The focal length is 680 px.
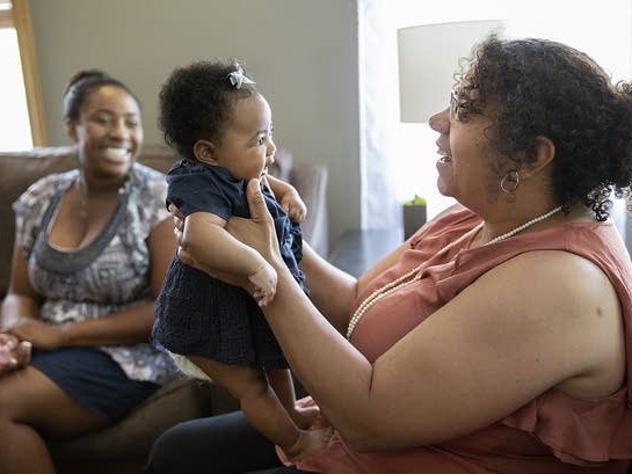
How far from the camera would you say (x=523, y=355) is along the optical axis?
0.93m

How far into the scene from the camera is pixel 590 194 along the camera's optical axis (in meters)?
1.06

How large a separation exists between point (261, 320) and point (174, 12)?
6.54ft

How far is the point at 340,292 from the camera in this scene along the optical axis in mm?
1443

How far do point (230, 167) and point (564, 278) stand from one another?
549 millimetres

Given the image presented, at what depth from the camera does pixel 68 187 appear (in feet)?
6.80

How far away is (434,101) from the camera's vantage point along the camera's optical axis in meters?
2.08

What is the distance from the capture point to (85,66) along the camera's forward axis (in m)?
2.92

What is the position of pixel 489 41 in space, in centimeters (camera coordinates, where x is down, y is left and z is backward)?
(-32, -28, -111)

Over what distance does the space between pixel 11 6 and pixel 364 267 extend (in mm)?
1950

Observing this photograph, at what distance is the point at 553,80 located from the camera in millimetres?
1011

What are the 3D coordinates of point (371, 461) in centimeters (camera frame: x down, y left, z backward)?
(37, -9, -112)

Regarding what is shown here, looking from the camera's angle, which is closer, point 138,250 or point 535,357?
point 535,357

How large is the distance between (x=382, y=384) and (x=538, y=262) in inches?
11.3

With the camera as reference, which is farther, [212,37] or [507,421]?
[212,37]

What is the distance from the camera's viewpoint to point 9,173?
2452 millimetres

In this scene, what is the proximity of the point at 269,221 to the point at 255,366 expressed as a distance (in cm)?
26

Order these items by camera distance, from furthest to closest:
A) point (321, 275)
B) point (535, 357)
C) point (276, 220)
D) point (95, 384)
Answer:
1. point (95, 384)
2. point (321, 275)
3. point (276, 220)
4. point (535, 357)

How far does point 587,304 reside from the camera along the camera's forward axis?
94 cm

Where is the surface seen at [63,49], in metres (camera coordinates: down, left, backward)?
(-0.80, 1.07, -2.93)

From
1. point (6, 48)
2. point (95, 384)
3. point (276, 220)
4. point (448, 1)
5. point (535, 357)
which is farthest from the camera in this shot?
point (6, 48)

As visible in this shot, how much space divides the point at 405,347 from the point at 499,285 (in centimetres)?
16

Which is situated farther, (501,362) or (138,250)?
(138,250)
